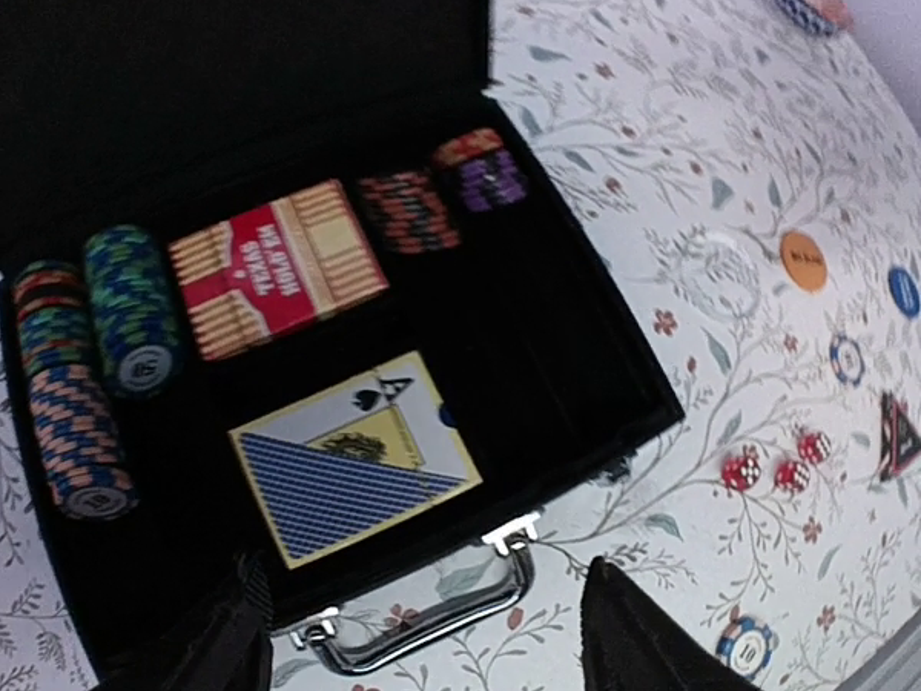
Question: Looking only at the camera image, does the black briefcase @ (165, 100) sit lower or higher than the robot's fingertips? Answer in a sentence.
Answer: The black briefcase @ (165, 100) is higher in the camera image.

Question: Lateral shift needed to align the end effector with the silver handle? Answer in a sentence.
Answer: The lateral move that lines the hand up with the silver handle is 0.7 cm right.

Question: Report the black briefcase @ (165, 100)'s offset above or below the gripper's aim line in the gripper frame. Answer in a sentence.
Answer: The gripper's vertical error to the black briefcase @ (165, 100), expressed in its own frame, is 9.3 cm up.

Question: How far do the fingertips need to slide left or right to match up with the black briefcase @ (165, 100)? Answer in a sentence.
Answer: For the fingers to line up with the black briefcase @ (165, 100), the hand should shift 12.0 cm left.

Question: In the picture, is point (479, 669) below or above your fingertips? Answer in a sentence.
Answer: Point (479, 669) appears below the fingertips in the picture.

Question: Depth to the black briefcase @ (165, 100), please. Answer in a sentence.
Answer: The camera is separated from the black briefcase @ (165, 100) by 20.4 cm.

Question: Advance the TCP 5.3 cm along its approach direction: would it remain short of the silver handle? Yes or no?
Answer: yes

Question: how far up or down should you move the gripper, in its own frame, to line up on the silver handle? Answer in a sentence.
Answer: Measured in the wrist cam image, the silver handle's vertical distance from the end effector's aim line is 12.8 cm down.

